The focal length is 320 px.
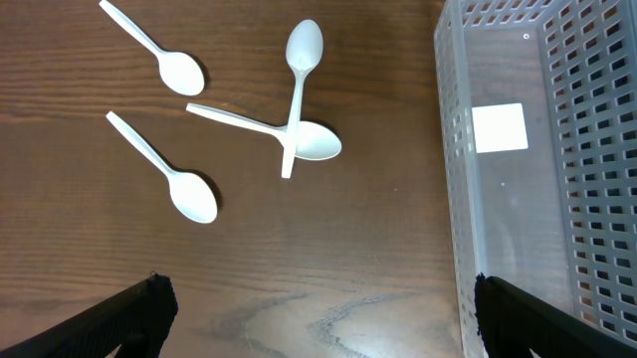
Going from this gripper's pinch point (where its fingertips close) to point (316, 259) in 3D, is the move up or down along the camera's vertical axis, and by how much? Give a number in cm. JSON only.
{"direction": "down", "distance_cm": 4.4}

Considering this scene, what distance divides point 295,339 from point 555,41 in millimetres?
375

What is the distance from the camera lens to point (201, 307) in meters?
0.319

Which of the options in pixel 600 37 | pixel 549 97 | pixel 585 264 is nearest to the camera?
pixel 600 37

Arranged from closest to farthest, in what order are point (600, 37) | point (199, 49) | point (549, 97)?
point (600, 37) < point (549, 97) < point (199, 49)

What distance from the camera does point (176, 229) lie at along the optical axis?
327 millimetres

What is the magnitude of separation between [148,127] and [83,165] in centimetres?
8.2

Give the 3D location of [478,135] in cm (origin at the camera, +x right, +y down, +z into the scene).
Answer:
(15.3, -4.2, 31.3)

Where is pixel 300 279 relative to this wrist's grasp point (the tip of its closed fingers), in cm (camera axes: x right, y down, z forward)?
(-1.9, 6.5, 22.0)

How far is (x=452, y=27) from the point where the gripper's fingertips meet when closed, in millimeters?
227

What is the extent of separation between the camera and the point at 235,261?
32.1 centimetres

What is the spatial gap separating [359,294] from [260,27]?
0.291m

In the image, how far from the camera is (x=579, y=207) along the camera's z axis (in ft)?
0.941

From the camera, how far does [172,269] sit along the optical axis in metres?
0.324

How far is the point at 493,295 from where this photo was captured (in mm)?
86

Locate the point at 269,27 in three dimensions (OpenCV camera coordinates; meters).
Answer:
(-0.054, -0.160, 0.338)

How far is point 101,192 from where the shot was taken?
0.336 m

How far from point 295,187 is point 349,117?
8.9 centimetres

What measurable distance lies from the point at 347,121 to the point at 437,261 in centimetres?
16.1

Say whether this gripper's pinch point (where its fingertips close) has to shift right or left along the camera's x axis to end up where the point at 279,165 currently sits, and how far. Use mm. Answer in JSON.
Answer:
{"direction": "left", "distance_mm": 41}

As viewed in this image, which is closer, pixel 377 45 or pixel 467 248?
pixel 467 248

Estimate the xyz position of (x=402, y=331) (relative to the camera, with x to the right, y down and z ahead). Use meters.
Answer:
(0.077, 0.145, 0.305)

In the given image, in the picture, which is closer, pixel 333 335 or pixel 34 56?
pixel 333 335

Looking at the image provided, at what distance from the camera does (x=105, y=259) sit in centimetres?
33.0

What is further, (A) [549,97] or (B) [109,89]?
(B) [109,89]

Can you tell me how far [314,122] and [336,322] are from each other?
19.7cm

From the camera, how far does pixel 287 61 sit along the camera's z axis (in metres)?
0.334
